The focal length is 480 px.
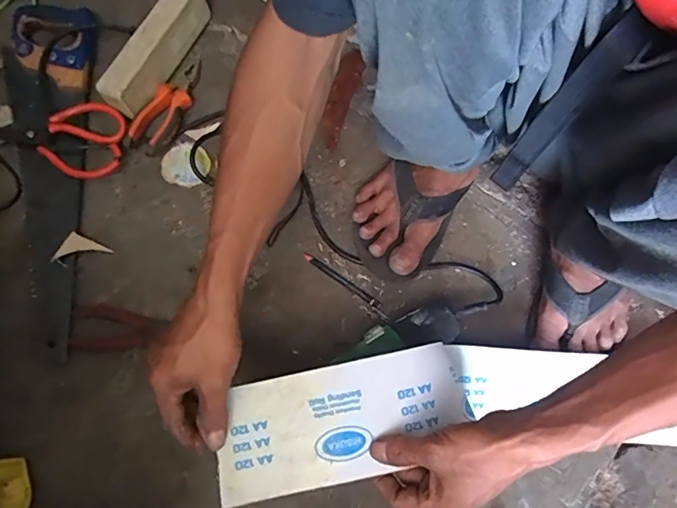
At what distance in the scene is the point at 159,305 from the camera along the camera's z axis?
0.57m

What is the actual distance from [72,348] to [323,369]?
30.6cm

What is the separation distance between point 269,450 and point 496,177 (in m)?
0.34

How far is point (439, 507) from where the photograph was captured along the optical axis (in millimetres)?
379

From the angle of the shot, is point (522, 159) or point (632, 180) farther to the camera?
point (522, 159)

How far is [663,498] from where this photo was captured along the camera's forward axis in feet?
1.72

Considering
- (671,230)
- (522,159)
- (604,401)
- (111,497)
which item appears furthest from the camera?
(111,497)

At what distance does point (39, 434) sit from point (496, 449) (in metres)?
0.48

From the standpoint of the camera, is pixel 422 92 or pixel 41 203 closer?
pixel 422 92

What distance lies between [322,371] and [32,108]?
51.9 centimetres

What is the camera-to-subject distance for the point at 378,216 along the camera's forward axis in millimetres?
593

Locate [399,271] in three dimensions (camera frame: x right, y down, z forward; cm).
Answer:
(7.3, 2.0, 57.0)

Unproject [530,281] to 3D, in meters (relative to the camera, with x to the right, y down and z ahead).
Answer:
(0.242, 0.034, 0.600)

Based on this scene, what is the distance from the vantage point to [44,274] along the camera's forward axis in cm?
56.3

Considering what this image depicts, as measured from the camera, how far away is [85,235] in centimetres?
58.3

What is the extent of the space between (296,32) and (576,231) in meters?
0.30

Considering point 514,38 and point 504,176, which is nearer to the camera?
point 514,38

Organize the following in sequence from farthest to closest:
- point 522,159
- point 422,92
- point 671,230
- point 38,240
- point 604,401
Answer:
point 38,240
point 522,159
point 604,401
point 422,92
point 671,230

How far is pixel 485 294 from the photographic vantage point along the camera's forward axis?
1.918 ft

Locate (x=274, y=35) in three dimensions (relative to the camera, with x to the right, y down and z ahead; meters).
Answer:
(-0.051, -0.172, 0.376)

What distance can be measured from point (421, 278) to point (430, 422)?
0.20 m

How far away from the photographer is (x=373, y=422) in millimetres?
430

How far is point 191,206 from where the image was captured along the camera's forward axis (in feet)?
2.00
